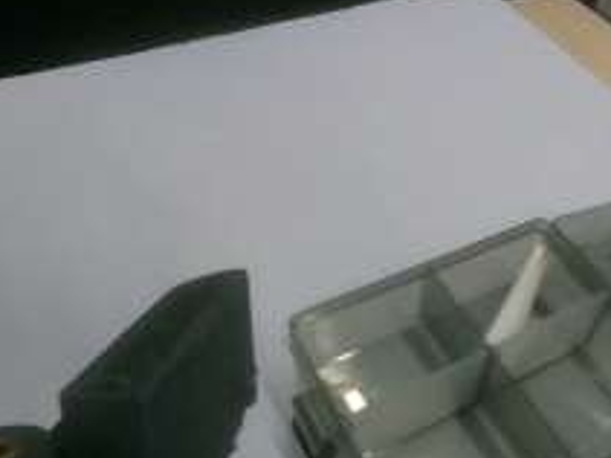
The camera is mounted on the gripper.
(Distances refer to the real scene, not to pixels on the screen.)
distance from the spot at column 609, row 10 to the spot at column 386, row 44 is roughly 169.0 cm
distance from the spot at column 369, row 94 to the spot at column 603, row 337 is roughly 22.1 cm
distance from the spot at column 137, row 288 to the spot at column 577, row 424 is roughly 20.9 cm
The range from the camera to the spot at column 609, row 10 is 180.7 cm.
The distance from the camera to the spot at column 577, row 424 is 24.9 cm.
